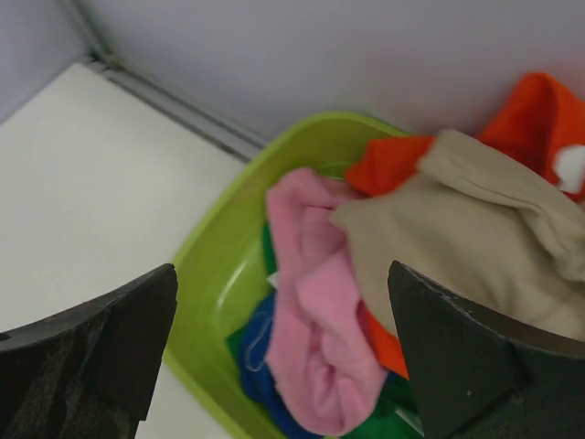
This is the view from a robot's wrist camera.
[request] Should the orange shirt at <530, 119> be moved right in order to line up with the stationary gripper?
A. Yes B. No
[reply] B
[request] Does the tan shirt at <457, 229> need moving right or left to be centred horizontally in the frame?
A. left B. right
[reply] A
[request] right or left: where does the pink shirt at <311, 311> have to go to get to the tan shirt at <457, 229>?
A. left B. right
[reply] B
[request] If the tan shirt at <457, 229> stays put, which way does the lime-green basket at <228, 238> go to reach it, right or left?
A. right B. left
[reply] A
[request] If a person nudged the blue shirt at <260, 366> into line with the gripper, toward which side of the image would they nudge it?
A. right B. left
[reply] A
